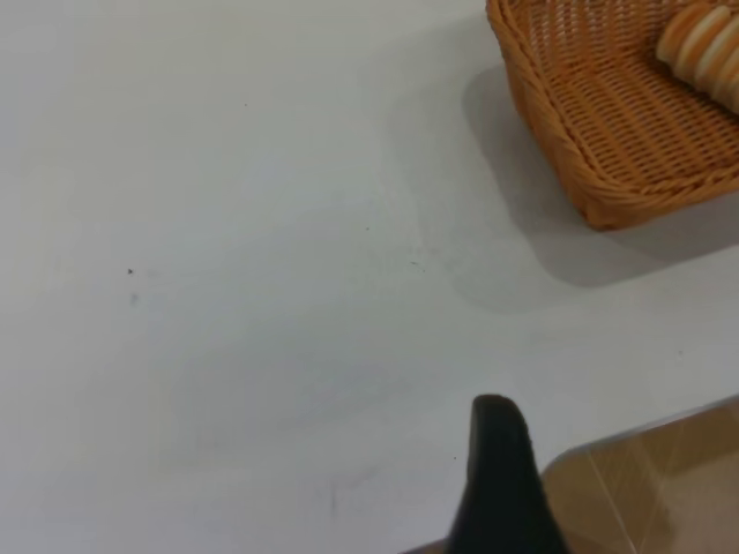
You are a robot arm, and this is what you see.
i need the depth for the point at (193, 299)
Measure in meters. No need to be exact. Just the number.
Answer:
0.48
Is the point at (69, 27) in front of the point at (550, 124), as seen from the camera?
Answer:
No.
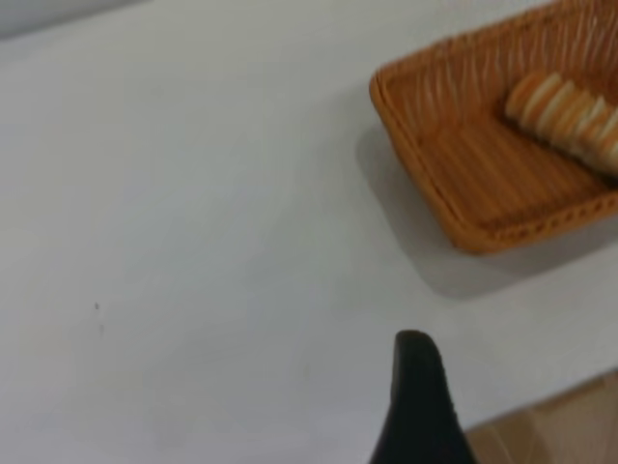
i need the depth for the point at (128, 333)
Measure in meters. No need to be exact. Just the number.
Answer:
0.50
